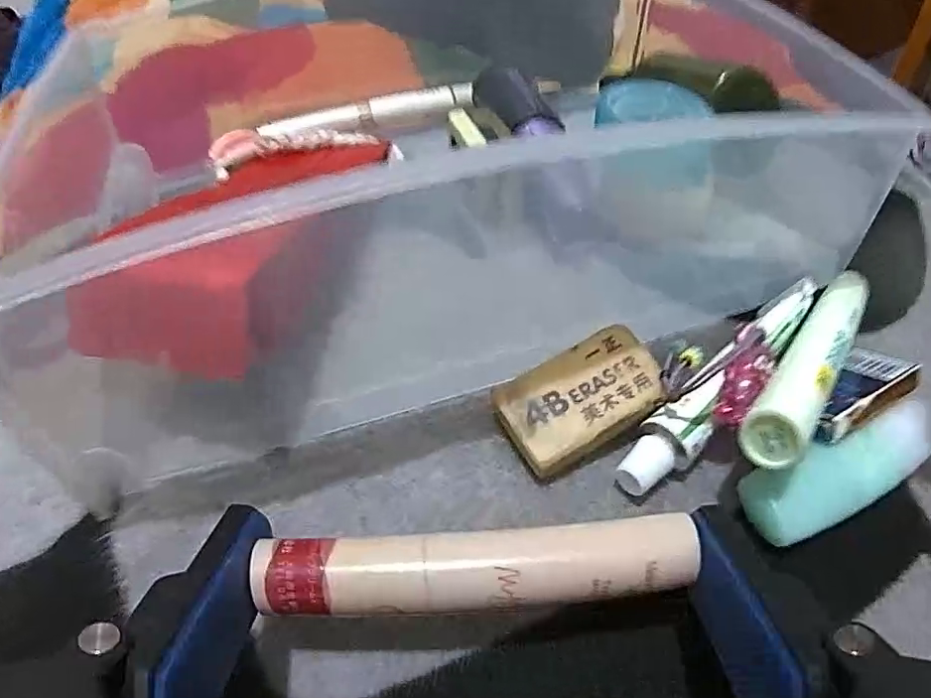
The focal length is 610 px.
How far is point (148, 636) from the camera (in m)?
0.07
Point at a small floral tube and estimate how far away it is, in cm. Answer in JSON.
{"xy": [688, 418], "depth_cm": 13.8}
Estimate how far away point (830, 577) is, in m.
0.12
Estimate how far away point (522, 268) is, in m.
0.13
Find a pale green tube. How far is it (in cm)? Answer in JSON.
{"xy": [807, 368], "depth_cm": 12.7}
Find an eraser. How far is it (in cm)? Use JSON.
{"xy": [584, 398], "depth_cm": 14.6}
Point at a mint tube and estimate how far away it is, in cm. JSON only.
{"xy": [837, 478], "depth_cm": 12.9}
